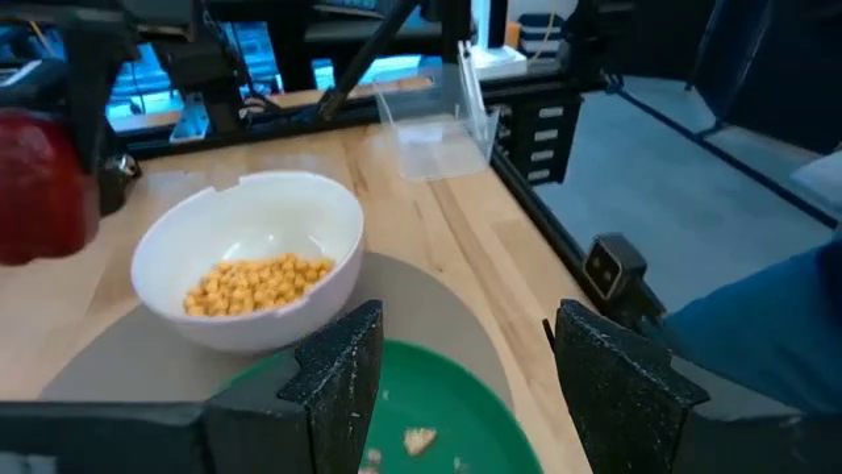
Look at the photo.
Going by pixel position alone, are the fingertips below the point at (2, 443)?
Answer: no
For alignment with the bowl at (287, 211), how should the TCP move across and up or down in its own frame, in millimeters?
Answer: 148 mm left; 61 mm down
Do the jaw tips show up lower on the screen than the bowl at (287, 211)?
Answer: yes
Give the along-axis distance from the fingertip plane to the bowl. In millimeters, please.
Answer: 312 mm
